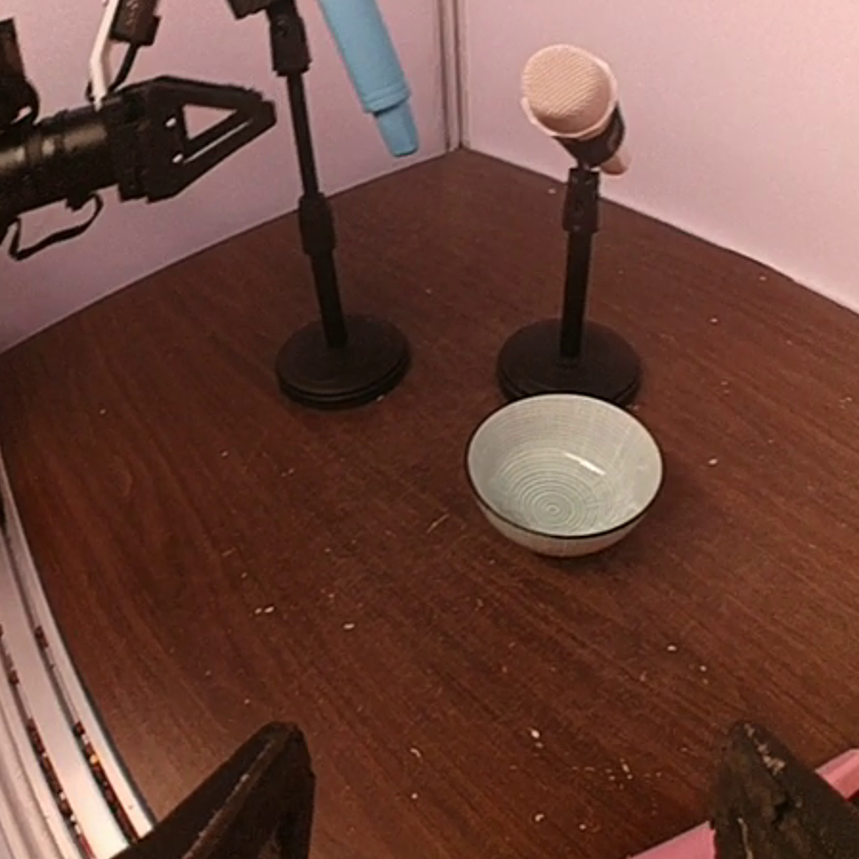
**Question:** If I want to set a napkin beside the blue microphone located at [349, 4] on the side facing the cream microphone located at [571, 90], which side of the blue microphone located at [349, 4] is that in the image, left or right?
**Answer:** right

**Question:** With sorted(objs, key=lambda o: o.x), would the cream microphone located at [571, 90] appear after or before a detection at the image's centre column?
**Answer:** after

